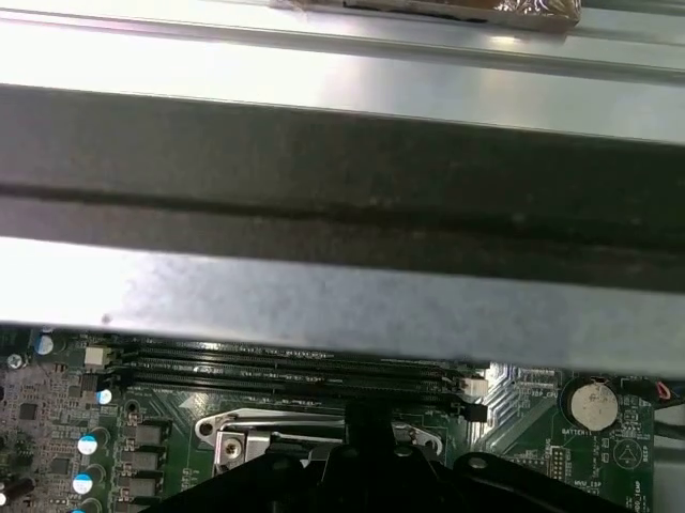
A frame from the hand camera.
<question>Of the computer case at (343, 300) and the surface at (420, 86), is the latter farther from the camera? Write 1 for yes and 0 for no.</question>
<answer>1</answer>
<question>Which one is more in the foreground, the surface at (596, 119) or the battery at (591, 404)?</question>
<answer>Pretty sure it's the battery at (591, 404).</answer>
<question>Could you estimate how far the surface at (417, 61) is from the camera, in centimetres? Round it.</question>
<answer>The depth is 22 centimetres.</answer>
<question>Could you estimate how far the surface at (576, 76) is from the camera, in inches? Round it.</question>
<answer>The surface at (576, 76) sits about 9 inches away.</answer>
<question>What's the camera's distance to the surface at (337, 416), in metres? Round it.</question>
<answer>Somewhere near 0.18 metres.</answer>
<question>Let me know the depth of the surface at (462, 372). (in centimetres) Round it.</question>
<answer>Maybe 17 centimetres.</answer>
